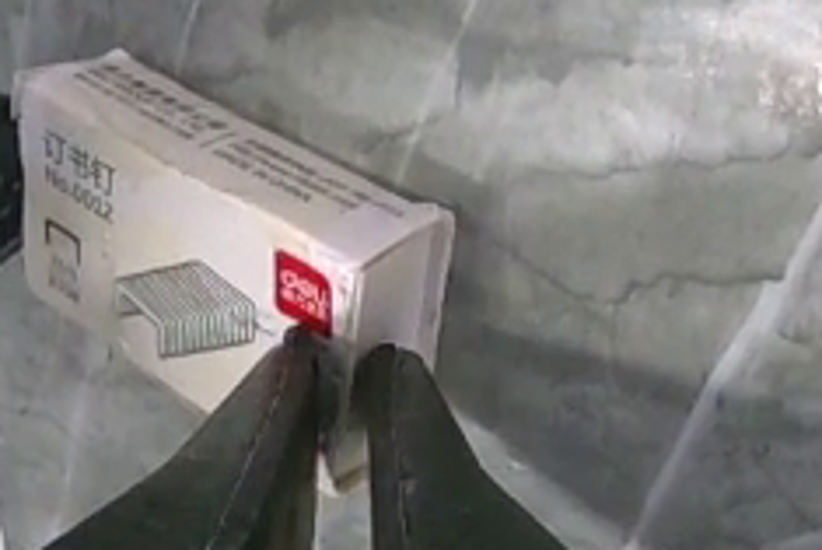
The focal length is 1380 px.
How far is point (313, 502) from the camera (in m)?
0.15
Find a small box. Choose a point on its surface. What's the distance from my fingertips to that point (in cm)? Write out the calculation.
Where the fingertips would meet: pixel (343, 382), depth ≈ 14.9 cm
Small box: pixel (194, 236), depth ≈ 15.2 cm
Forward = object depth - fingertip depth = 15.2 - 14.9 = 0.3 cm
Right of the fingertips ≈ -1.7 cm
Down from the fingertips ≈ -1.6 cm
Total distance = √(forward² + right² + down²) = √(0.3² + (-1.7)² + (-1.6)²) = 2.4 cm
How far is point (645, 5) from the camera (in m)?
0.12
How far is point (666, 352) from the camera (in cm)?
13.4
